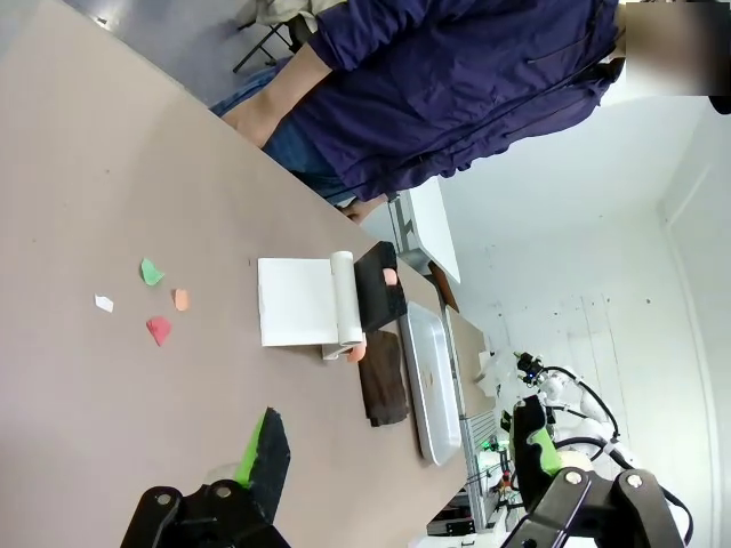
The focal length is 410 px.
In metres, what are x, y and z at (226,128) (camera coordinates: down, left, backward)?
(-0.184, 0.168, -0.460)

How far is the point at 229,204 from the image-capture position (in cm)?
43.4

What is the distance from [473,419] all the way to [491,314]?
1.799 m

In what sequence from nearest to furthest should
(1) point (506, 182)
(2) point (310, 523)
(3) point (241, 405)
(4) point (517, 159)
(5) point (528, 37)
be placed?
(3) point (241, 405) < (2) point (310, 523) < (5) point (528, 37) < (4) point (517, 159) < (1) point (506, 182)

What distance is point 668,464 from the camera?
2613 mm

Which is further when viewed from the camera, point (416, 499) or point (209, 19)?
point (209, 19)

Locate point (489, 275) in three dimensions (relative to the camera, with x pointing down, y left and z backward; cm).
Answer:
(-4.2, -118.7, -385.9)

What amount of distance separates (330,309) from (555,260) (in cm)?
356.3

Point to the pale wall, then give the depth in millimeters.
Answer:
(571, 204), 3136 millimeters

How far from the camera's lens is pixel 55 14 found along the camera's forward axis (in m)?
0.234

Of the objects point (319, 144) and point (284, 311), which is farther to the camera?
point (319, 144)

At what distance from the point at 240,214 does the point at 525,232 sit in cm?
356.1

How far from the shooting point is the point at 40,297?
21.5cm

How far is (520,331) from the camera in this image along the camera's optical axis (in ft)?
11.887

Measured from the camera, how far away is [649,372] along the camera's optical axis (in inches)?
114.25

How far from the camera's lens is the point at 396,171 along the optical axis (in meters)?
0.762

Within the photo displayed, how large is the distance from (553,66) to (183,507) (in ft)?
2.397

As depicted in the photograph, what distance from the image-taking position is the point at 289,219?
0.552 meters
